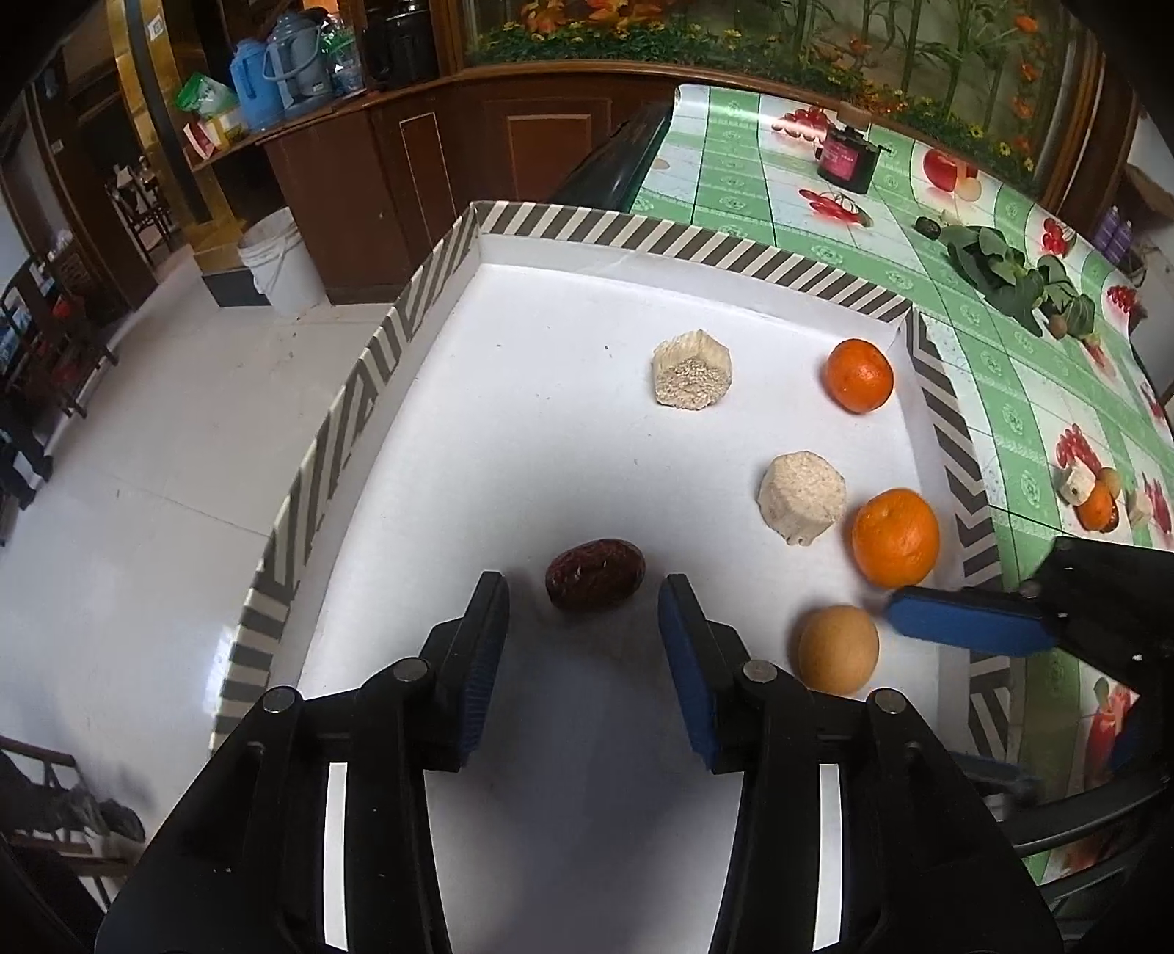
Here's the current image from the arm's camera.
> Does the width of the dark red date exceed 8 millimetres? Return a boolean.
true
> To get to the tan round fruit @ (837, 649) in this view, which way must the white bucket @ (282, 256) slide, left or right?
right
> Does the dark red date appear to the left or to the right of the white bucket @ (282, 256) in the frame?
right
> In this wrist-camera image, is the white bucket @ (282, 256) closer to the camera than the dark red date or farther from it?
farther
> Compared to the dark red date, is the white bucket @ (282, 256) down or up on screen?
up
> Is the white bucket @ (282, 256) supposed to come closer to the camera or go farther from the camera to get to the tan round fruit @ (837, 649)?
closer
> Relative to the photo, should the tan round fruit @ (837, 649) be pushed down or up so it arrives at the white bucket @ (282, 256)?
up
